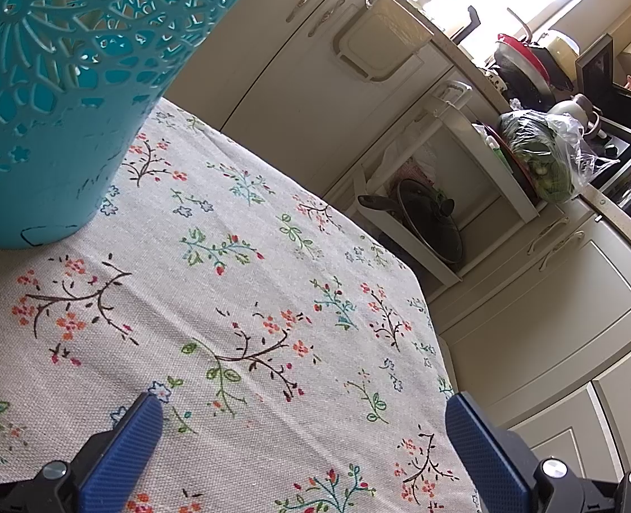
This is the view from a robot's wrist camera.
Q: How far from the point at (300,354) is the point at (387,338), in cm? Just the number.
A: 8.4
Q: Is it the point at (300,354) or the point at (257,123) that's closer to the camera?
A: point at (300,354)
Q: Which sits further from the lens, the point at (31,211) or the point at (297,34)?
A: point at (297,34)
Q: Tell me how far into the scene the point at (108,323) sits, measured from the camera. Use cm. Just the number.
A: 11.2
